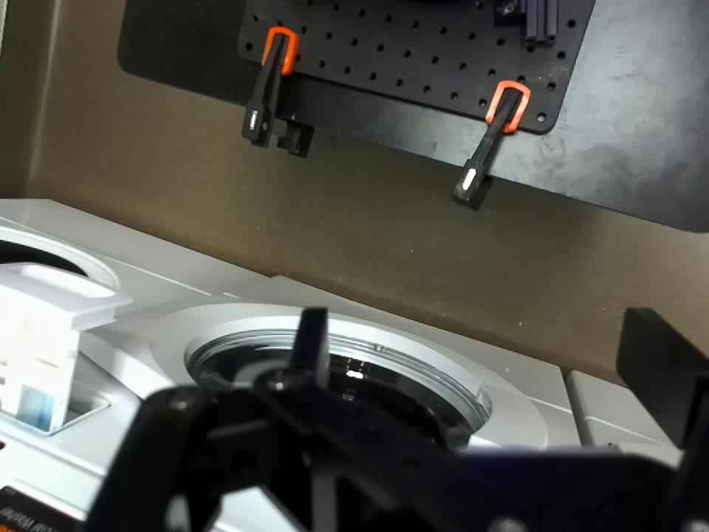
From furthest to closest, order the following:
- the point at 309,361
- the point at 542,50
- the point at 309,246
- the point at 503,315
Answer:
the point at 309,246, the point at 503,315, the point at 542,50, the point at 309,361

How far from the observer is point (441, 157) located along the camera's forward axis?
49.0cm

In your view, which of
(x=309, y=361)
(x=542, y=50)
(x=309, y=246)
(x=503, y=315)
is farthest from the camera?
(x=309, y=246)

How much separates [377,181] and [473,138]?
0.792 meters

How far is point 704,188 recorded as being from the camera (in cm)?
43.4

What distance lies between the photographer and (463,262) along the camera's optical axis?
4.030ft

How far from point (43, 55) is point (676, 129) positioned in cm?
157.7

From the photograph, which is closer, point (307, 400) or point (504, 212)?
point (307, 400)

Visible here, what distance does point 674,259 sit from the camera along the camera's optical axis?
1.108 metres

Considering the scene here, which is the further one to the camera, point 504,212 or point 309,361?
point 504,212

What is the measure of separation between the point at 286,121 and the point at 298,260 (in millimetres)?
800

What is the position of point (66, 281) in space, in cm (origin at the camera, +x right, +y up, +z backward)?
(-29.7, -1.6, -56.8)

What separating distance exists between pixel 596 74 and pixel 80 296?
51.3 cm

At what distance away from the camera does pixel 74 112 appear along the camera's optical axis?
1.493m

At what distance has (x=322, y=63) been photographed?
1.671ft

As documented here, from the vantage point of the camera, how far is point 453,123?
0.482 metres

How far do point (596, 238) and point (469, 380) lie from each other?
536mm

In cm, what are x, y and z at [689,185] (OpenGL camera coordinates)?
(27.4, 6.6, -43.7)

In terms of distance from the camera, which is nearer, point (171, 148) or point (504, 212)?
point (504, 212)

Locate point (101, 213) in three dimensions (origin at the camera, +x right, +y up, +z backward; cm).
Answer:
(-69.1, 14.2, -150.4)

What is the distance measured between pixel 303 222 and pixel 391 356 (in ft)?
1.777

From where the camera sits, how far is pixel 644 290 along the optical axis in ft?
3.711

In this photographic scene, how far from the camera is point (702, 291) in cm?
110.1
